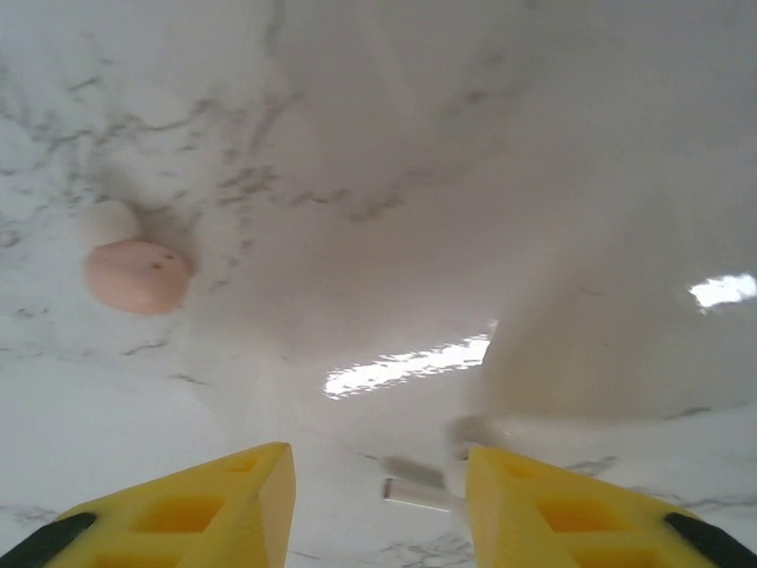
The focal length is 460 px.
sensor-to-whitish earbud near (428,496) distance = 11.1 cm.
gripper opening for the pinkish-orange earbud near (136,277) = 1.6 cm.
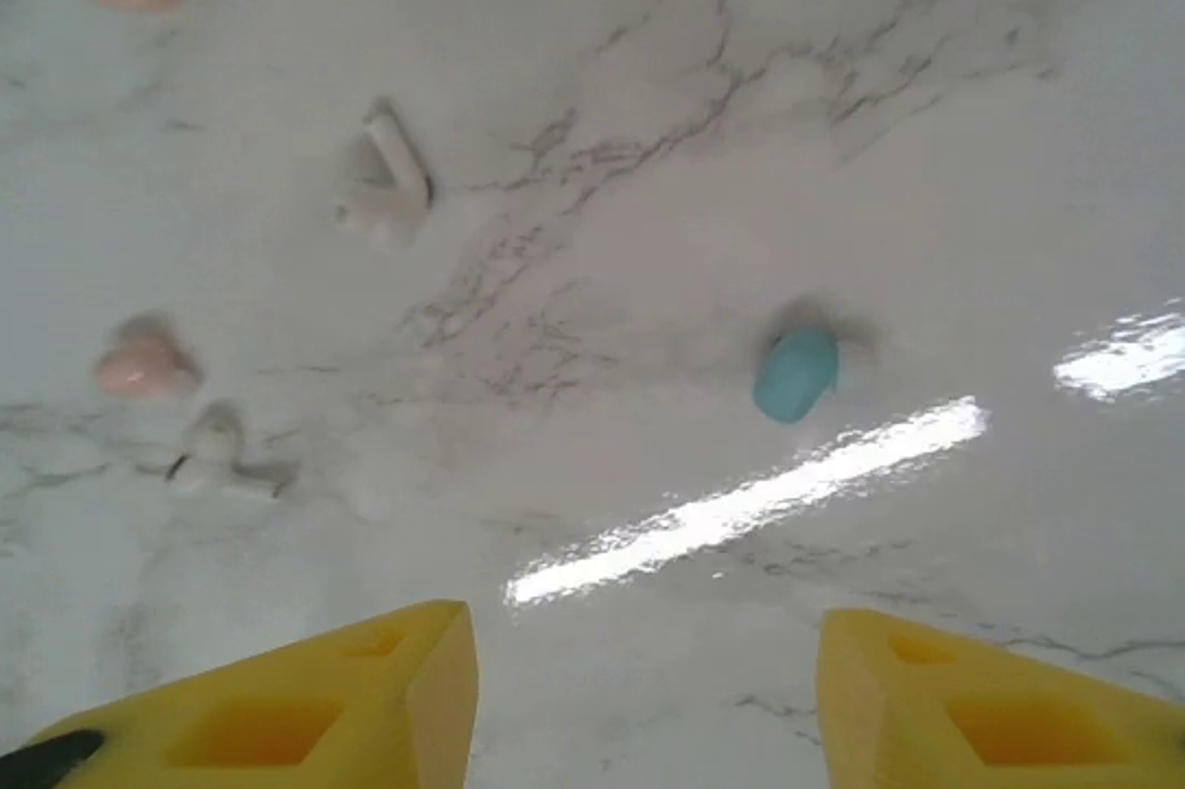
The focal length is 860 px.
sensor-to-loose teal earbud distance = 18.5 cm.
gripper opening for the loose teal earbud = 1.5 cm.
